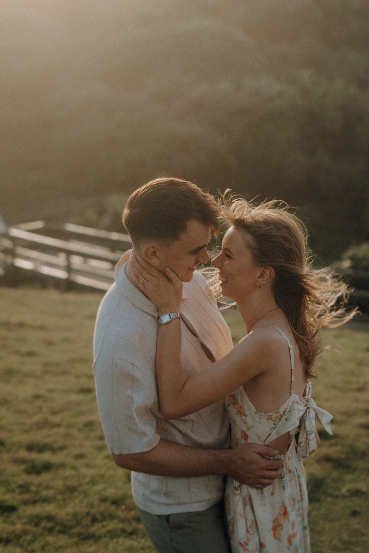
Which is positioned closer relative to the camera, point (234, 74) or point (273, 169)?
point (273, 169)

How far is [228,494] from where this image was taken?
200 centimetres

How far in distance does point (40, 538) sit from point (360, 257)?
1107 centimetres

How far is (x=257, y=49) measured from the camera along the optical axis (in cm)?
5151

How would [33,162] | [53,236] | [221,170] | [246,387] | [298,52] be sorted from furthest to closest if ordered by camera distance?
1. [298,52]
2. [33,162]
3. [221,170]
4. [53,236]
5. [246,387]

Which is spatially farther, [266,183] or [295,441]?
[266,183]

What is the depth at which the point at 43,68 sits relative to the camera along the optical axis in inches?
1713

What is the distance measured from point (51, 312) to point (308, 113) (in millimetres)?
30582

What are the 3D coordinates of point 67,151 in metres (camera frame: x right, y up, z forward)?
(-7.48, 8.02, 37.05)

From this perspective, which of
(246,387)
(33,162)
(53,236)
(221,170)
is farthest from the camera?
(33,162)

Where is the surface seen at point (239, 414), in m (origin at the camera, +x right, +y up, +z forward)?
(0.20, -0.49, 2.00)

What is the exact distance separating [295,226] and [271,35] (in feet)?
192

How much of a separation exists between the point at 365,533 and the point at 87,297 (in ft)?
28.4

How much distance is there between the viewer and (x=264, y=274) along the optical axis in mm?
2054

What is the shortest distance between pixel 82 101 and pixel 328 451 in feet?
125

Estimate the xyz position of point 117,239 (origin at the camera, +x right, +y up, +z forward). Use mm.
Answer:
(-1575, 880, 13460)

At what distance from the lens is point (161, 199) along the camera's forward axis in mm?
1836

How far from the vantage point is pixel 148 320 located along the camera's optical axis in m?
1.87

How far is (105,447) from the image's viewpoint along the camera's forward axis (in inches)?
178

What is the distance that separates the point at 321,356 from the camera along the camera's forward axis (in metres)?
6.52

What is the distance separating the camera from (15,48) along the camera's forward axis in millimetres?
44200

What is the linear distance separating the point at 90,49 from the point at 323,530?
158ft
